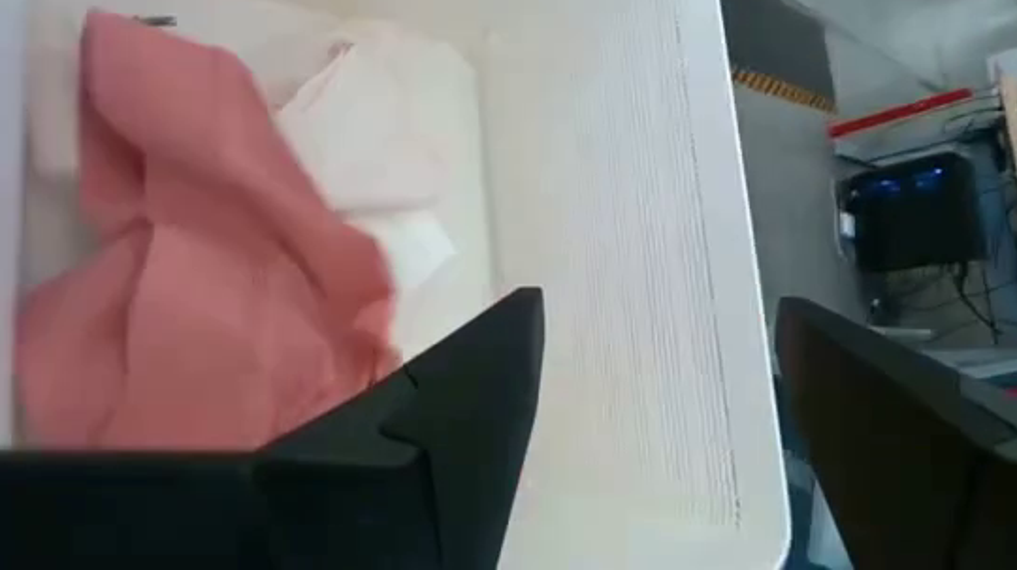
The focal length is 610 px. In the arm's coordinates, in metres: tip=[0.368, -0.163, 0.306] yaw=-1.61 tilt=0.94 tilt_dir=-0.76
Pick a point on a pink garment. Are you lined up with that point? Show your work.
Pink garment: pixel (211, 384)
Where the gripper would land if lowered straight down: (245, 386)
Error right in the image ≈ -0.015 m
Error up in the image ≈ 0.000 m
Image right, in the arm's axes = (cos(yaw), sin(yaw)) = (cos(-1.61), sin(-1.61)) = (-0.039, -0.999)
Image up, in the arm's axes = (-sin(yaw), cos(yaw)) = (0.999, -0.039)
Move = error right × image right + error up × image up = -0.015 × (-0.039, -0.999) + 0.000 × (0.999, -0.039) = (0.001, 0.015) m
New position = tip + move = (0.368, -0.163) + (0.001, 0.015) = (0.369, -0.148) m
Length of the move = √(0.001² + 0.015²) = 0.015 m
Lined up (within 0.02 m)? 0.015 < 0.02, so yes
